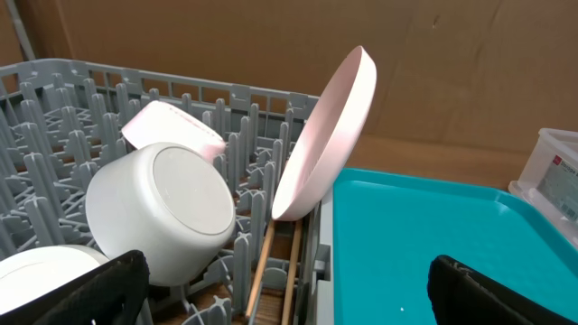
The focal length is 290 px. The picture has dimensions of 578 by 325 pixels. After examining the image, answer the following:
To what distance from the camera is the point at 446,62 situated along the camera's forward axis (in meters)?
0.539

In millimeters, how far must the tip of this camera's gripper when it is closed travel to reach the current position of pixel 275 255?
218

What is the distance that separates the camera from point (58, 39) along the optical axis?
0.556 metres

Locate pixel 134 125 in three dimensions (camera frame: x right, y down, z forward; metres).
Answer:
(-0.163, -0.039, 0.305)

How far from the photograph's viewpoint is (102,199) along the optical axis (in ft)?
0.641

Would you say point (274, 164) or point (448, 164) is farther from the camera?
point (448, 164)

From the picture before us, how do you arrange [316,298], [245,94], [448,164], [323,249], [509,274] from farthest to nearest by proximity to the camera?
[448,164]
[245,94]
[509,274]
[323,249]
[316,298]

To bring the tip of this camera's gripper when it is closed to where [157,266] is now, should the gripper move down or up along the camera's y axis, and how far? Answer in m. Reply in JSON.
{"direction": "down", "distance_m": 0.036}

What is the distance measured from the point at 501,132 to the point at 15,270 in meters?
0.748

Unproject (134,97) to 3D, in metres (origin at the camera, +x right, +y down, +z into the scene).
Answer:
(-0.266, -0.112, 0.498)

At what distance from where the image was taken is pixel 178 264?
202mm

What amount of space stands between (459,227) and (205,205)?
0.332 m

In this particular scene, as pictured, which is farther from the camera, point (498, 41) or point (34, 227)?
point (498, 41)

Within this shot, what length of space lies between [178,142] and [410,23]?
0.444 metres

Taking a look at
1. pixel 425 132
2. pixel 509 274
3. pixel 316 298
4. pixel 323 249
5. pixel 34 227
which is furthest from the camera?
pixel 425 132

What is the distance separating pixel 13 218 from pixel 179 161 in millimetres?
182

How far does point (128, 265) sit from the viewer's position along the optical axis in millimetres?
84

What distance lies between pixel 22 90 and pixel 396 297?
1.910 feet

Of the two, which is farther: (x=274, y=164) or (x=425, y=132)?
(x=425, y=132)

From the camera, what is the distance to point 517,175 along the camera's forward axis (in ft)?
1.766

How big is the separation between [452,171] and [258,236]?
0.409 m

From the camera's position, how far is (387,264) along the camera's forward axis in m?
0.314

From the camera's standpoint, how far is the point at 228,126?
49.0 centimetres

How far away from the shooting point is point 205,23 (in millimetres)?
525

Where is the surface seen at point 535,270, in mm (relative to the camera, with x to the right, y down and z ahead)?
(281, 123, 333)

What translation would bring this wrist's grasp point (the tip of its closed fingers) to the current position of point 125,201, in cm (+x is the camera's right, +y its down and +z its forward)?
(-10.6, -0.9, 9.4)

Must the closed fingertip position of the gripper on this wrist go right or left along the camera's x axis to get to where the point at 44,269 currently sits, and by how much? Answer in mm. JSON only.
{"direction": "left", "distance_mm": 116}
